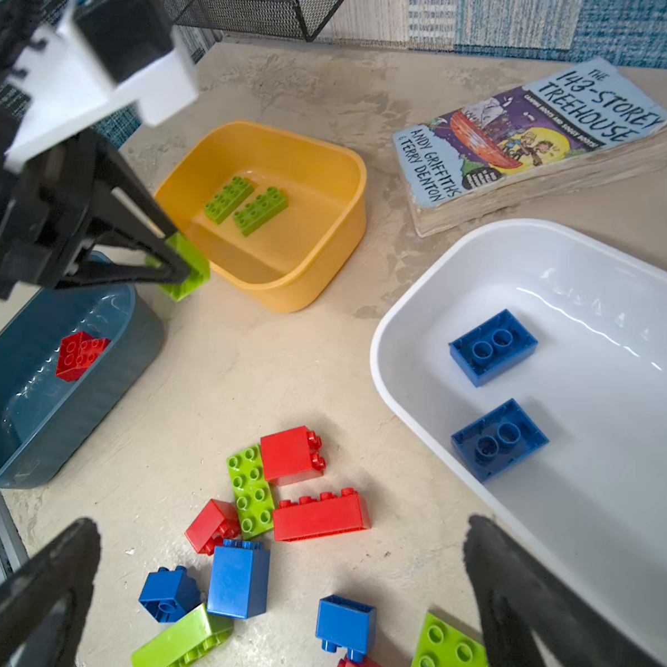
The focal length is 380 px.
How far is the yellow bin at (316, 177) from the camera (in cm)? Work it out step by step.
Actual size: about 17.8 cm
Edge pixels: (216, 271), (317, 140)
Size in the image = sqrt((317 - 216)^2 + (271 - 140)^2) = 165 px
Distance from the camera = focal length * actual size / size in the image = 380 * 17.8 / 165 = 41.0 cm
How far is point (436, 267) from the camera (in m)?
0.277
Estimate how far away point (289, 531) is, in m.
0.276
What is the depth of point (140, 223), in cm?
21.6
